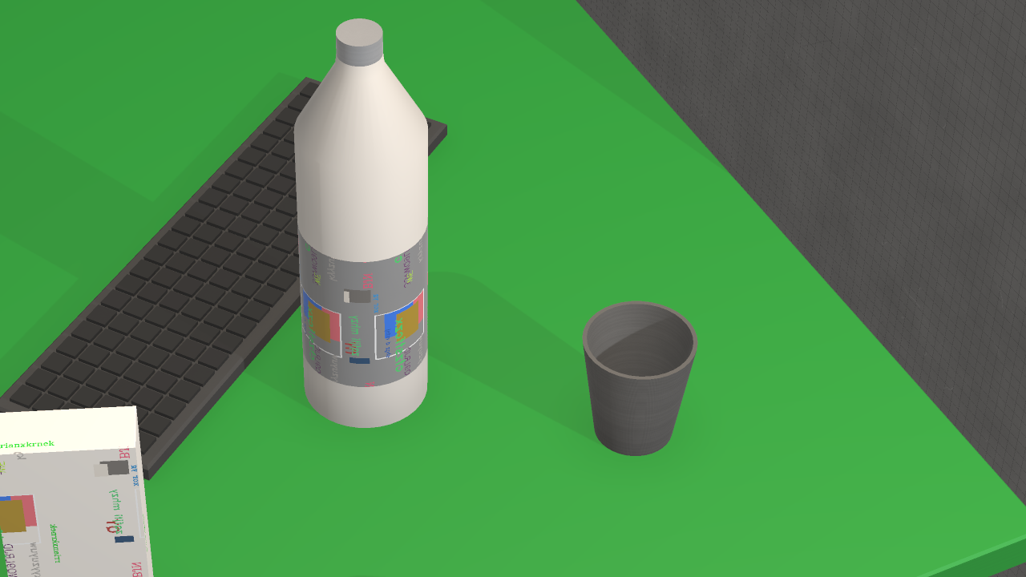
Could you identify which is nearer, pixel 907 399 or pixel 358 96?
pixel 358 96

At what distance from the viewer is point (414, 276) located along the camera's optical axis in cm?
177.4

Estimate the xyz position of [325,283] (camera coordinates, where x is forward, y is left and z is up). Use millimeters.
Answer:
(1763, 126, 4)

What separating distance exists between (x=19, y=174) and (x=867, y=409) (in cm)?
68.3

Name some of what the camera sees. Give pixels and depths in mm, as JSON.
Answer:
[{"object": "bottle", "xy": [362, 237], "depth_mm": 1727}, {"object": "cup", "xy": [637, 352], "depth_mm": 1844}]

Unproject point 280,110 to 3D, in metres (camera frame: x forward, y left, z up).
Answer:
(2.088, 0.185, 0.141)

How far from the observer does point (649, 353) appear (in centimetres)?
184.2

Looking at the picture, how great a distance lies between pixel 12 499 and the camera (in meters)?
1.612

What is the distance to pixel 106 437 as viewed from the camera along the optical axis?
159.7 centimetres

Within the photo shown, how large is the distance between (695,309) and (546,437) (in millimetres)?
177

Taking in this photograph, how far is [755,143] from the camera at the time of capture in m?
2.247

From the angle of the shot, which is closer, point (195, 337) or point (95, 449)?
point (95, 449)

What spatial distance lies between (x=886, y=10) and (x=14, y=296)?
27.06 inches

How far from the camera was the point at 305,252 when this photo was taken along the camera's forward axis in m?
1.763

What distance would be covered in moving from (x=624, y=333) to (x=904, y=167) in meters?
0.325

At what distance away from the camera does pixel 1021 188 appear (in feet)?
6.200

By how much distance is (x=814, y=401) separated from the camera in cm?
187.5

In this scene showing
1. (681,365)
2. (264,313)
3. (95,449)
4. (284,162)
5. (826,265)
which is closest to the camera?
(95,449)
